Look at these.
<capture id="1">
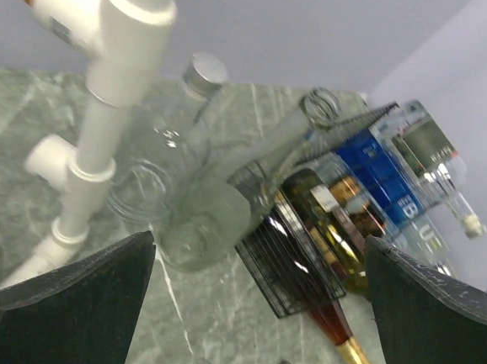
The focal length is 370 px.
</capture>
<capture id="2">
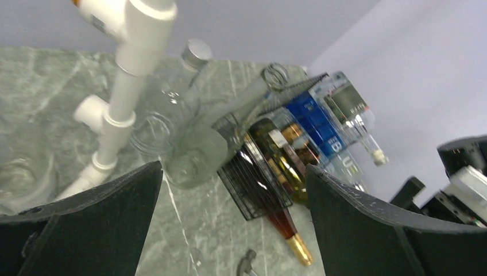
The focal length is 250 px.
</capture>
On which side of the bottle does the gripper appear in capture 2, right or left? right
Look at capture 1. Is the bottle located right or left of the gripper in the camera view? left
